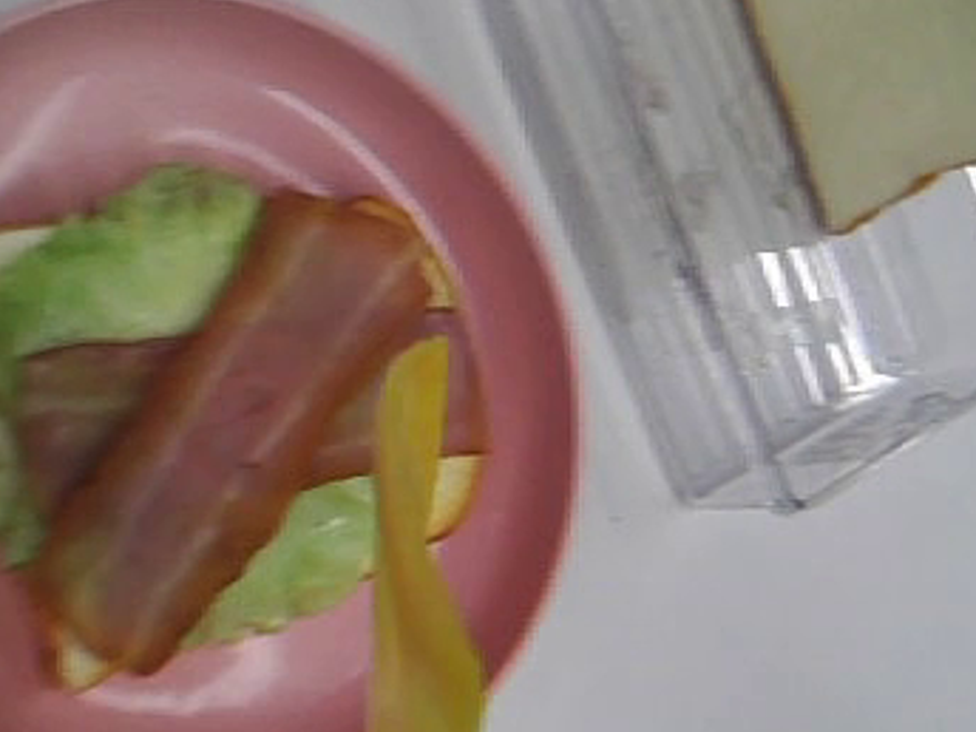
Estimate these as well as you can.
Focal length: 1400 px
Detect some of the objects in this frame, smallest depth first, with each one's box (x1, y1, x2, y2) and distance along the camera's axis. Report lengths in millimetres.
bacon slice: [17, 309, 488, 514], 325 mm
green lettuce leaf: [184, 477, 377, 647], 353 mm
bacon slice: [34, 193, 428, 672], 355 mm

